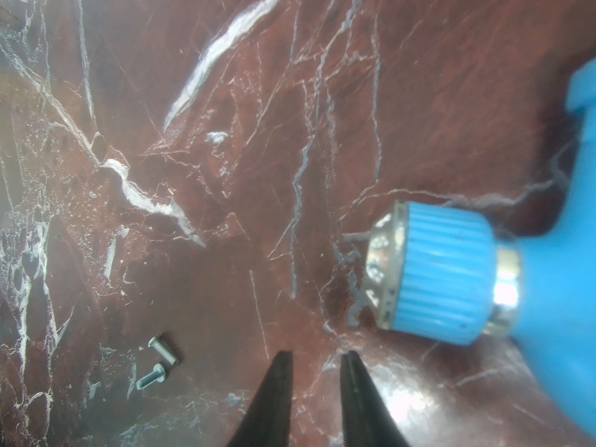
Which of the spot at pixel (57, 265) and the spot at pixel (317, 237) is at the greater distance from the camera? the spot at pixel (57, 265)
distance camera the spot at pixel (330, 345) 11.9cm
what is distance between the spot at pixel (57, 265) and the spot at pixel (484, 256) 32.4cm
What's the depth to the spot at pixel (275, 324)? 13.3cm
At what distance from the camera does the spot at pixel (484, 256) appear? 6.0cm
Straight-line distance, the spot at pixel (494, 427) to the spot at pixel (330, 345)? 6.6cm
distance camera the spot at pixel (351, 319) 11.3cm
